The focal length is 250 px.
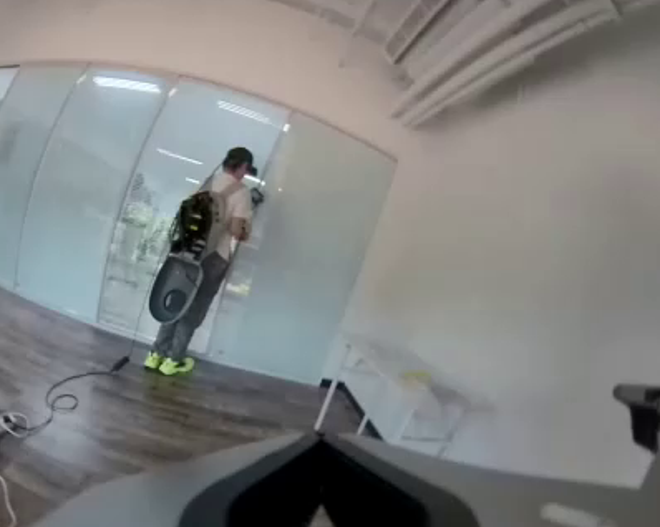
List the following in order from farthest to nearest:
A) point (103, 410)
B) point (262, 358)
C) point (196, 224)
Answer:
point (262, 358)
point (196, 224)
point (103, 410)

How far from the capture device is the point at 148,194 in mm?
1669

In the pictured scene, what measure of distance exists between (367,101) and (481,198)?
1.304 metres

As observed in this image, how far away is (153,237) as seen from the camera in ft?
5.535

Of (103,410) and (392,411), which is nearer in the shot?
(103,410)

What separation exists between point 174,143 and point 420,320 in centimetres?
220.8

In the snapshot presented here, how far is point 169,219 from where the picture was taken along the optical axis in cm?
171.7

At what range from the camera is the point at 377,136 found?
2.137 metres

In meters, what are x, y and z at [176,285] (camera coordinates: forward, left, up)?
(1.412, 0.959, -0.108)

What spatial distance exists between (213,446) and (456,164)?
2.452 m

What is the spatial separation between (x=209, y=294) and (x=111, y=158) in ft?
4.566

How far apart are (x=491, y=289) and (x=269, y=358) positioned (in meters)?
1.660

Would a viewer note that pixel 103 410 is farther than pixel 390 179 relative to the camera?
No

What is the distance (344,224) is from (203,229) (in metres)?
1.078

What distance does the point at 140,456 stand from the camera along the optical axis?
2.443 feet

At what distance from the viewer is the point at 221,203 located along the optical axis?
1.530 meters

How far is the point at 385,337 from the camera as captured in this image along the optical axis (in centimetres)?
180.4

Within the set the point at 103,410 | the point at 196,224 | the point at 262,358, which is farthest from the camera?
the point at 262,358

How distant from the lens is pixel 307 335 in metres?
1.994

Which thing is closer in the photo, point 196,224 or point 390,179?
point 196,224

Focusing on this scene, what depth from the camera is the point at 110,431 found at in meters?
0.789

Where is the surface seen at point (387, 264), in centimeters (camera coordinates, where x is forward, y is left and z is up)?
(211.0, -48.1, 0.1)

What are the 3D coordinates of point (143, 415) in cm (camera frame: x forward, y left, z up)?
(99.3, 103.7, -78.9)
